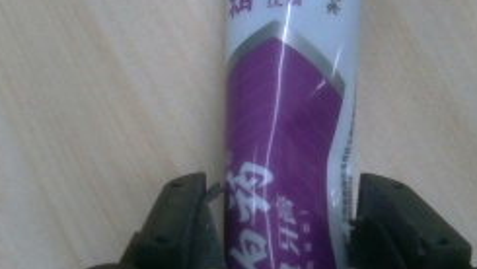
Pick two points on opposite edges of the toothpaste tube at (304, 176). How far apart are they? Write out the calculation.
Actual span ≈ 3.1 cm
Opposite edges: (227, 176), (351, 177)
Span in the image = sqrt((351 - 227)^2 + (177 - 176)^2) = 124 px
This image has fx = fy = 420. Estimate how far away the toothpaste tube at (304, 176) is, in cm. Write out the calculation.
Distance = focal length * actual span / span in the image = 420 * 3.1 / 124 = 10.5 cm
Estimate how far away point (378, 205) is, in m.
0.09
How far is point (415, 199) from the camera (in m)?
0.08
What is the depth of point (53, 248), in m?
0.12
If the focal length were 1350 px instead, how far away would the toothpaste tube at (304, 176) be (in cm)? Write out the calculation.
Distance = focal length * actual span / span in the image = 1350 * 3.1 / 124 = 33.8 cm
